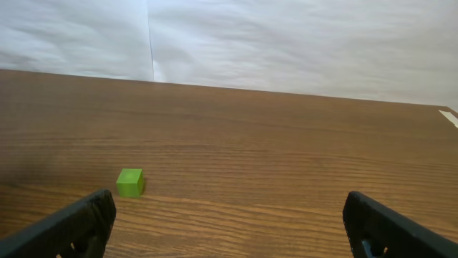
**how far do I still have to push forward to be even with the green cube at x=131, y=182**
Still 157 millimetres.

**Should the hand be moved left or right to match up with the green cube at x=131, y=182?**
Confirmed: left.

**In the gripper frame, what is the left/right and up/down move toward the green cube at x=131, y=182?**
You'd move 127 millimetres to the left and 125 millimetres down.

